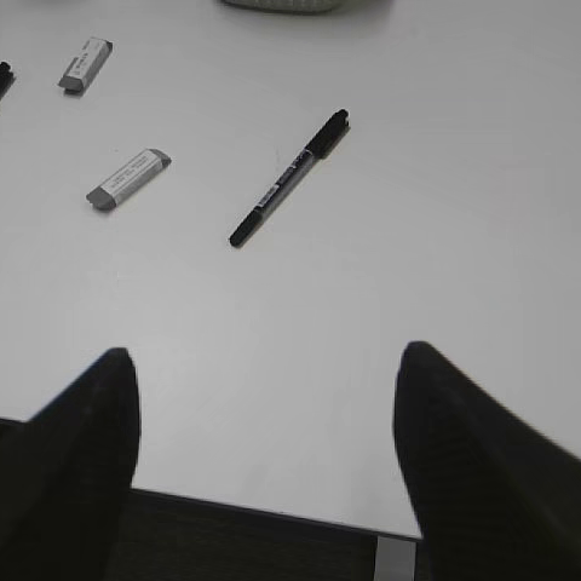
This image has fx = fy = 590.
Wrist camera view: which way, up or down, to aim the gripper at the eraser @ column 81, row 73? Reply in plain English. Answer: Shift up.
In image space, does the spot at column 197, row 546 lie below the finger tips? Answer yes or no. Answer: Yes.
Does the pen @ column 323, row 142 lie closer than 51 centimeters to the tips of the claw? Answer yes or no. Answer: Yes
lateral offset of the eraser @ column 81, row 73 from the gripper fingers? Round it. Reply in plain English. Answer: 14 centimeters left, more or less.
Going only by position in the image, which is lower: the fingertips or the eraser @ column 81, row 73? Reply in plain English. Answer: In the image, the fingertips appear lower than the eraser @ column 81, row 73.
